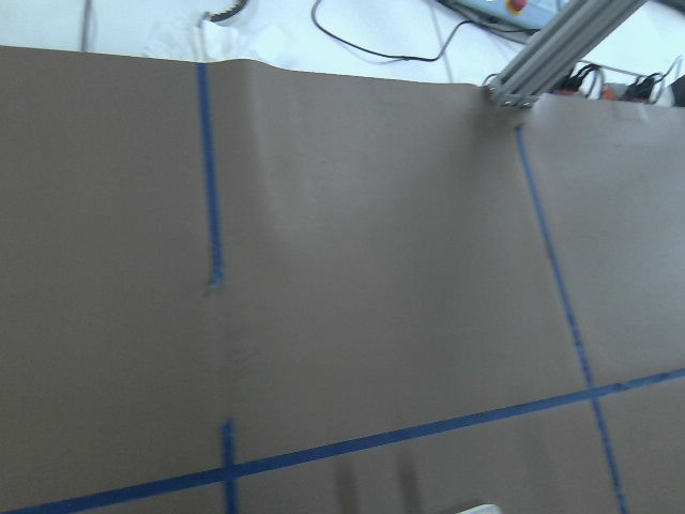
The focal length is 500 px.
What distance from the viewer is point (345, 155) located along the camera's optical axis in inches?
21.37

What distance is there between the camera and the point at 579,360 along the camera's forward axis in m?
0.566

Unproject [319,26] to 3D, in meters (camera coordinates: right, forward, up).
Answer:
(-0.035, 0.734, 0.345)

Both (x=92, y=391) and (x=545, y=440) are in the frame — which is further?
(x=545, y=440)

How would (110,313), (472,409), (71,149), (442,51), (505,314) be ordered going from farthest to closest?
(442,51), (505,314), (472,409), (71,149), (110,313)

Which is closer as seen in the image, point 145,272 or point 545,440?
point 145,272

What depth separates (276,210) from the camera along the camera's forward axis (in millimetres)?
491

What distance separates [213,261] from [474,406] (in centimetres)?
29.1

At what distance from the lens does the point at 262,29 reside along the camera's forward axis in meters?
0.681

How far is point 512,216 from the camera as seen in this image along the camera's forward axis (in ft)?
1.977

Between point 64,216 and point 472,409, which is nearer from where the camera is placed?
point 64,216

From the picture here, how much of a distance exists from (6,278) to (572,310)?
0.571m

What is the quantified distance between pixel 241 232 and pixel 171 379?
14.6cm

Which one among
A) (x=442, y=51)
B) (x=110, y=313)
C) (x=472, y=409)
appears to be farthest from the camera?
(x=442, y=51)

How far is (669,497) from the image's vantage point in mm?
548

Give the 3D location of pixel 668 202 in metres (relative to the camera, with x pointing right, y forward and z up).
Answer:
(0.475, 0.724, 0.083)

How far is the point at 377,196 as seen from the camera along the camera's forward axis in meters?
0.540

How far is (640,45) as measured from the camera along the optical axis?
1.028m

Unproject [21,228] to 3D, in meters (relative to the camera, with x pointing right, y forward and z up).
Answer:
(-0.260, 0.403, 0.025)

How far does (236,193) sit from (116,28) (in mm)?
309

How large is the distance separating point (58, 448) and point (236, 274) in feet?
0.623

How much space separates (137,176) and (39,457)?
24.1 centimetres

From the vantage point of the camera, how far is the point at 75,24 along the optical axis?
23.35 inches
